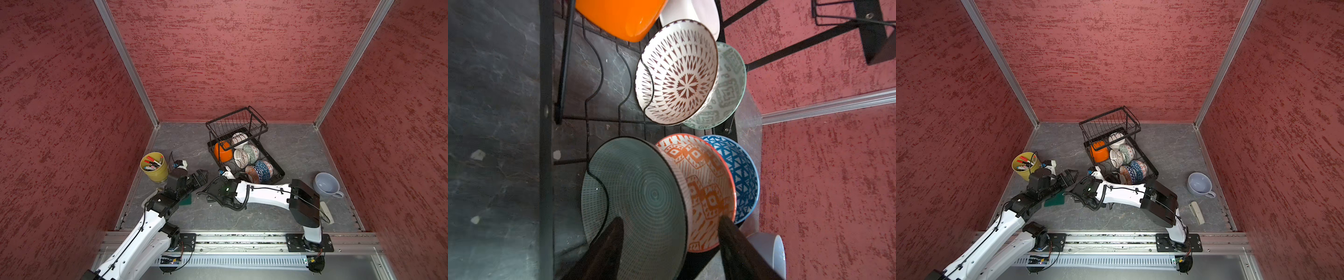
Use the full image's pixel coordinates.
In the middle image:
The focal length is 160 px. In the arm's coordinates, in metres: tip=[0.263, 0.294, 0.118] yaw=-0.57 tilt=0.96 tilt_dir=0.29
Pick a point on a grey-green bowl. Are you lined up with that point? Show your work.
Grey-green bowl: at (642, 194)
Where the gripper would land if lowered straight down: (608, 204)
Offset right in the image: about 0.022 m
Offset up in the image: about 0.009 m
Image right, in the arm's axes = (cos(yaw), sin(yaw)) = (cos(-0.57), sin(-0.57)) = (0.842, -0.540)
Image up, in the arm's axes = (-sin(yaw), cos(yaw)) = (0.540, 0.842)
Move = offset right * image right + offset up * image up = 0.022 * (0.842, -0.540) + 0.009 * (0.540, 0.842) = (0.023, -0.004) m
Goal = tip + move = (0.263, 0.294) + (0.023, -0.004) = (0.286, 0.290) m
Distance to move = sqrt(0.023^2 + (-0.004)^2) = 0.023 m
Lined up (within 0.02 m)? 0.023 >= 0.02, so no
